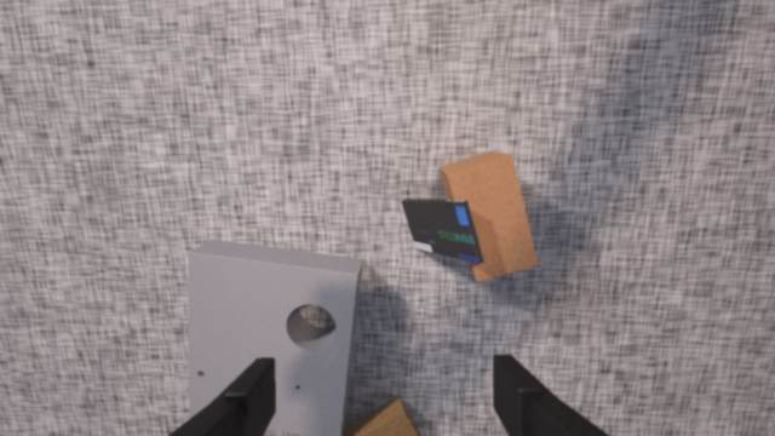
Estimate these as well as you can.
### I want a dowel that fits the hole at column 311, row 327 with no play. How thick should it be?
roughly 4.1 cm

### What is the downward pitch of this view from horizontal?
roughly 77 deg

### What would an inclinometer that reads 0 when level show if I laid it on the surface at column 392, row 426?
roughly 15 deg

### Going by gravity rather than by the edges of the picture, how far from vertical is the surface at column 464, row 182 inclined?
roughly 90 deg

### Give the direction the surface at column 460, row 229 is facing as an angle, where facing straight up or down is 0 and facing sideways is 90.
roughly 61 deg

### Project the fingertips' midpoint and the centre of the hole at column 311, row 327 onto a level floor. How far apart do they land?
roughly 10.0 cm

